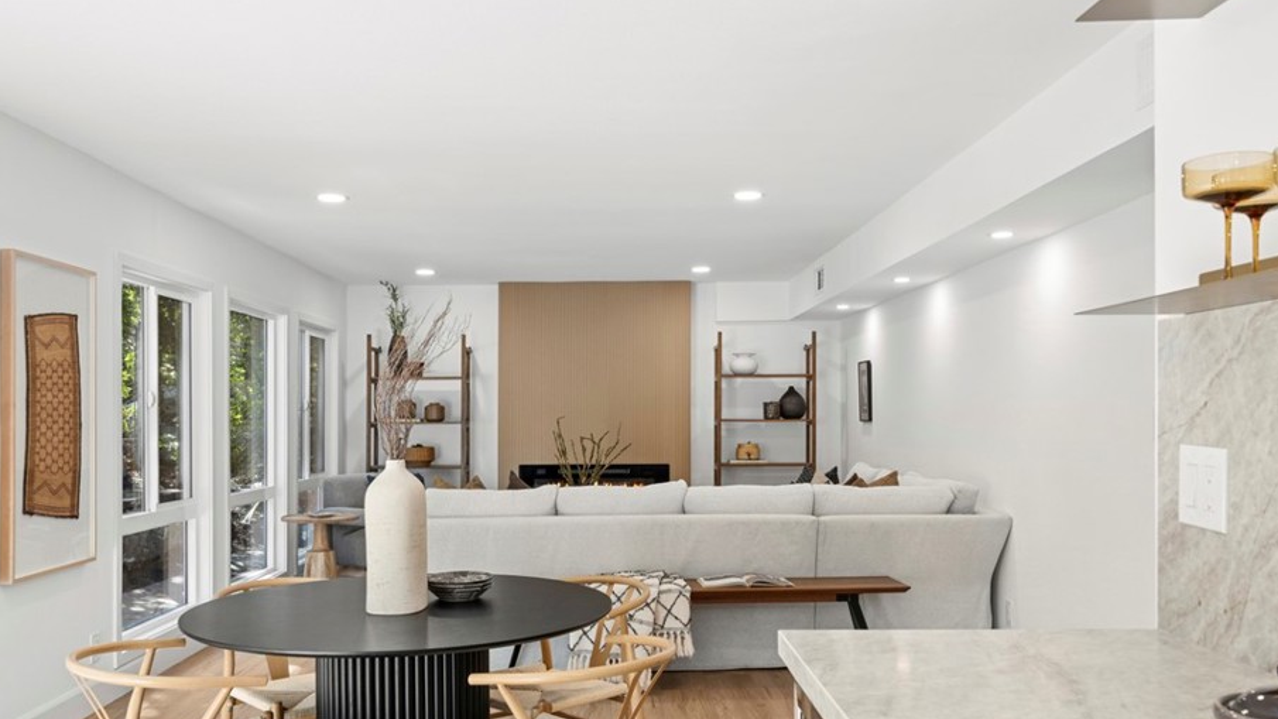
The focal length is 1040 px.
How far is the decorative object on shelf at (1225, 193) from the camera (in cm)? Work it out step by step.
Endpoints: (1228, 151), (1228, 276)
Physical span ≈ 16.3 cm
Apparent span = 276 − 151 = 125 px
Depth = focal length × physical span / apparent span = 1040 × 16.3 / 125 = 135.6 cm
